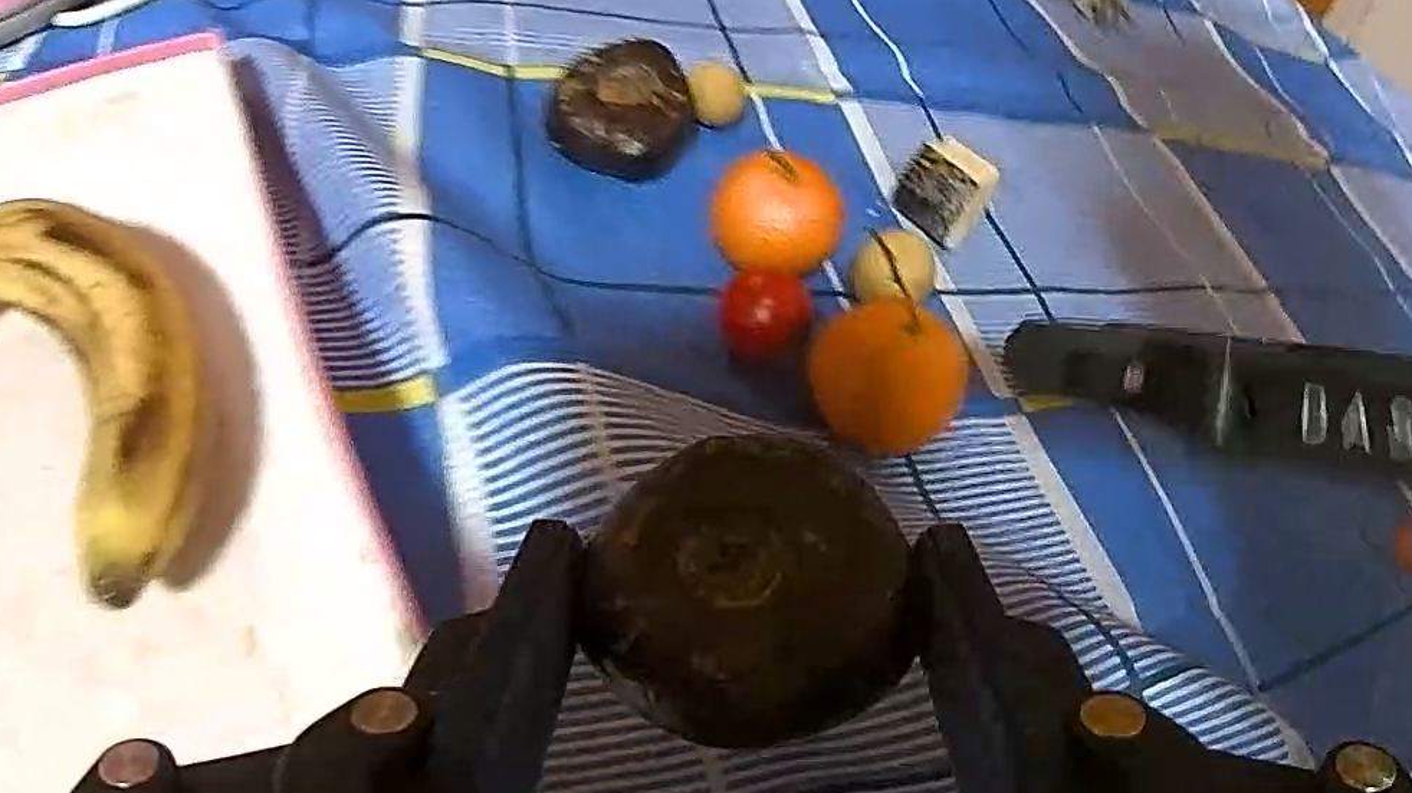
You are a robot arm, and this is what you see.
After a left-right flip of the picture, where would the dark brown round fruit at x=746, y=582 sit relative to the banana: right or left?
A: left
B: right
A
If the photo is cropped starting at the upper edge, would the banana be removed before the dark brown round fruit at x=746, y=582?
A: no
B: yes
B
A curtain is raised over the photo from its bottom edge. Which of the banana or the dark brown round fruit at x=746, y=582 gets covered first?
A: the dark brown round fruit
B: the banana
A
Does a tool sliding straight from the dark brown round fruit at x=746, y=582 to the banana move toward the image's right edge?
A: yes
B: no
B
In a re-render with exponential distance fog, which would show stronger contrast, the dark brown round fruit at x=746, y=582 or the banana?
A: the banana
B: the dark brown round fruit
B
